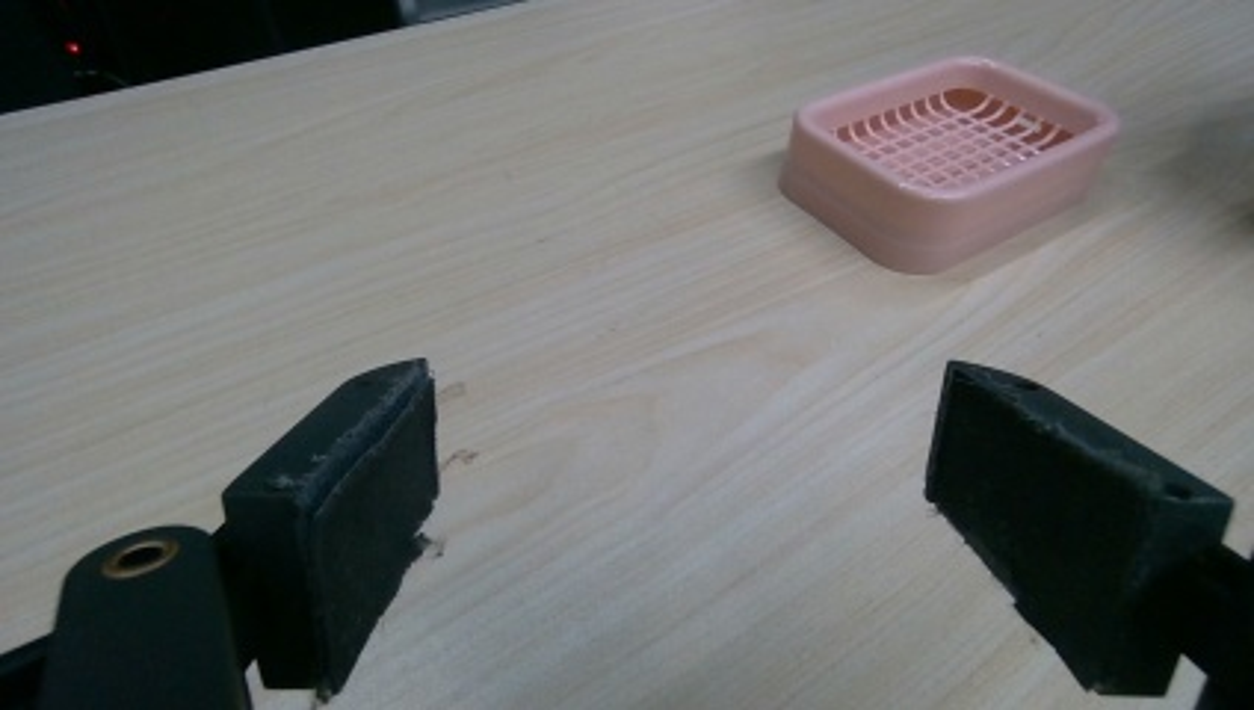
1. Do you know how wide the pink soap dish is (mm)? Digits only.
130
